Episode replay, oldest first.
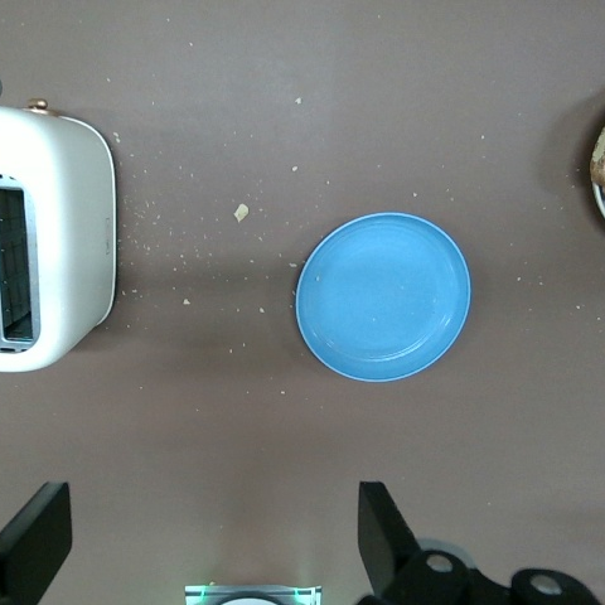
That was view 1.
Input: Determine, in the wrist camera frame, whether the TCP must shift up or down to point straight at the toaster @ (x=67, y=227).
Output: Up
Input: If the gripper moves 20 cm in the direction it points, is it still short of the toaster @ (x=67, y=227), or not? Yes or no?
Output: Yes
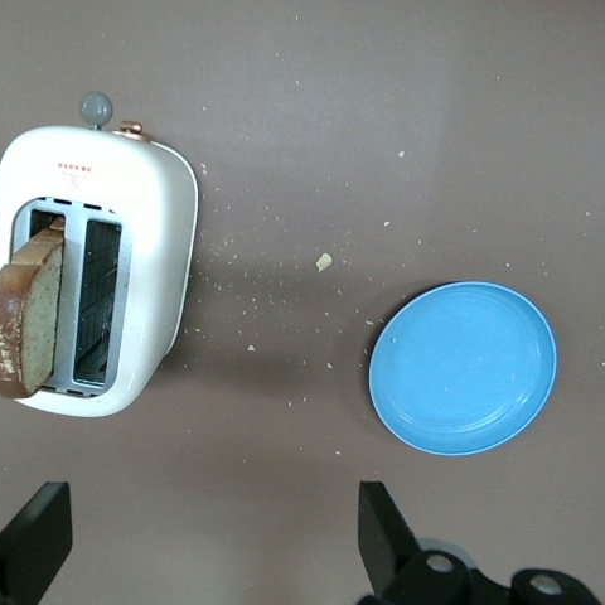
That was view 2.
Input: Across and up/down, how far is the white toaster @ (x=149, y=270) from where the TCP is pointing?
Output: Left 6.2 cm, up 7.2 cm
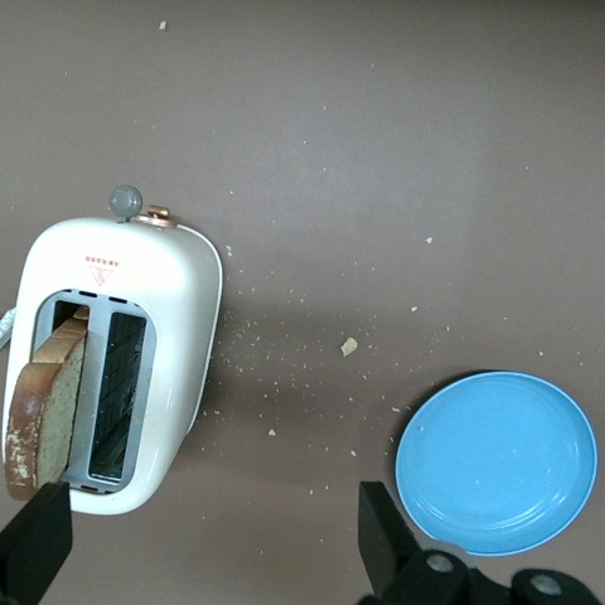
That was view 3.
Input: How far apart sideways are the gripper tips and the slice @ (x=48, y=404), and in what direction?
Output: Left 10.9 cm
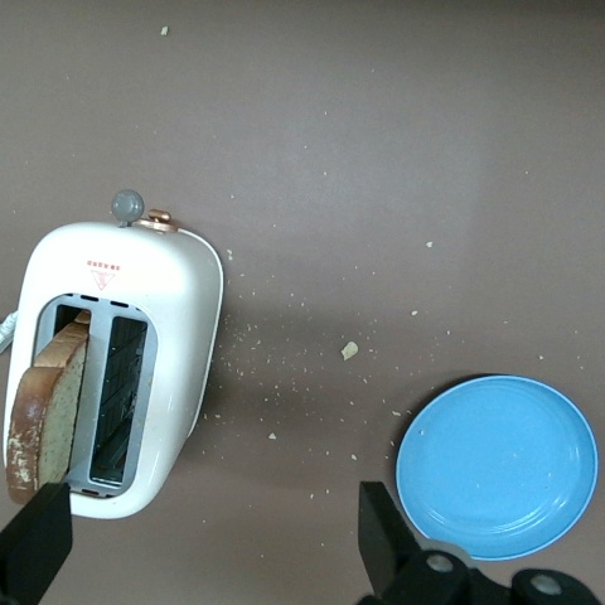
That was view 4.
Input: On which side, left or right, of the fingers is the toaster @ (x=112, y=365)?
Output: Left
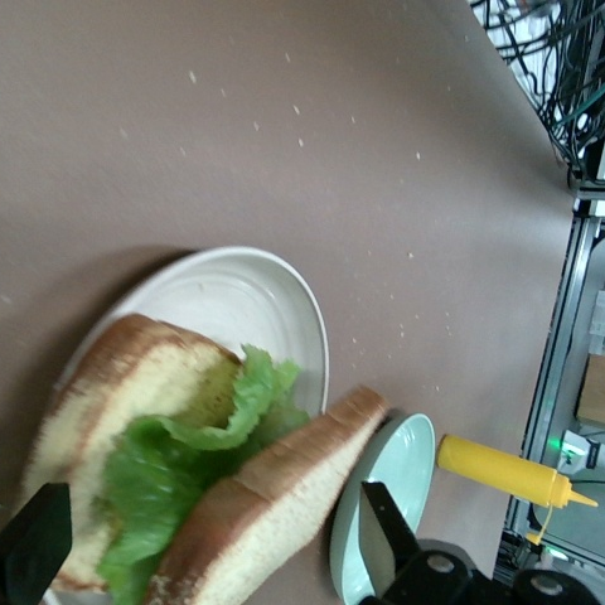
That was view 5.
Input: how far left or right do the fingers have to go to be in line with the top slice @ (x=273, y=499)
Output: Right 2.0 cm
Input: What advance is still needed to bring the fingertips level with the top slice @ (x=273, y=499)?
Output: 1.6 cm
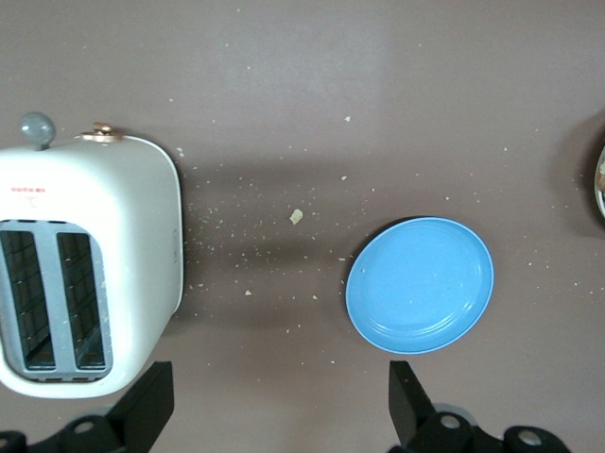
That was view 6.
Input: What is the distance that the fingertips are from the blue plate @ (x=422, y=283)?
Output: 37.3 cm
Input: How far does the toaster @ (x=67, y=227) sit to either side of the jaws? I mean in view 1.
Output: Left 13.9 cm
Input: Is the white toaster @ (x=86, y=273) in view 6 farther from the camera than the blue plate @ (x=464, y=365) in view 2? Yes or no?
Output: No
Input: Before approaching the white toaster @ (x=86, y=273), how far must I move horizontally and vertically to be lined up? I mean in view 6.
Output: Left 18.7 cm, up 0.9 cm
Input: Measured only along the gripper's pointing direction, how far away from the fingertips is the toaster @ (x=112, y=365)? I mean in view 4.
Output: 20.5 cm
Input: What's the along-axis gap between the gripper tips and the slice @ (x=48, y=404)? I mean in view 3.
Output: 12.8 cm
